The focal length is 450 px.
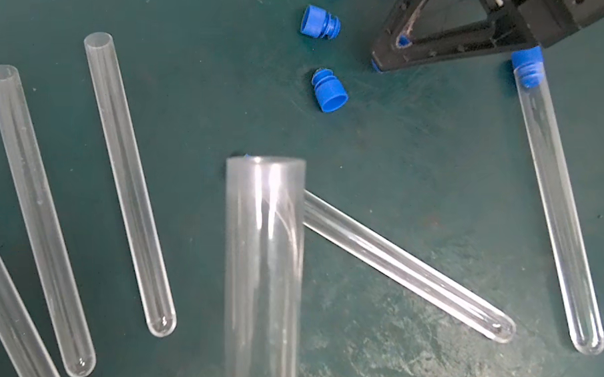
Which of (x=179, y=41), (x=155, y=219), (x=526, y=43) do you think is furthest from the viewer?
(x=179, y=41)

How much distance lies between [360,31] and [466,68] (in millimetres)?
67

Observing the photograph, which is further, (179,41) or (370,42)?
(370,42)

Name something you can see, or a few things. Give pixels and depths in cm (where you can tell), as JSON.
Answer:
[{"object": "clear test tube", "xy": [263, 306]}, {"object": "blue stopper", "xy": [526, 67], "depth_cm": 27.4}]

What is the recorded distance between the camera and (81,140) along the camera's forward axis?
22.1 centimetres

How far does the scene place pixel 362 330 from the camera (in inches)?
9.02

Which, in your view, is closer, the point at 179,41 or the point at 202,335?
the point at 202,335

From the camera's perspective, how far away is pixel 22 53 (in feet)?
0.737

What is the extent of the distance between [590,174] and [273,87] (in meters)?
0.189

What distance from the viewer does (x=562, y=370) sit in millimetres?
246

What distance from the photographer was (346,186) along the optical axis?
245 millimetres

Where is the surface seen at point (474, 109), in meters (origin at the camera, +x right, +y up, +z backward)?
(0.099, 0.044, -0.271)

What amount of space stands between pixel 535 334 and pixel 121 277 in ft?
0.699

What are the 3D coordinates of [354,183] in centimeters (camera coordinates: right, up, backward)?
(2.7, 0.3, -24.6)

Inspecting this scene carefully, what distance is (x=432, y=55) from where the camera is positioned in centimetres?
22.4

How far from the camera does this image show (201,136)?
234 millimetres

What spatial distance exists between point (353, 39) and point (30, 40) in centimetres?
18.1

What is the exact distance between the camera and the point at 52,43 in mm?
229
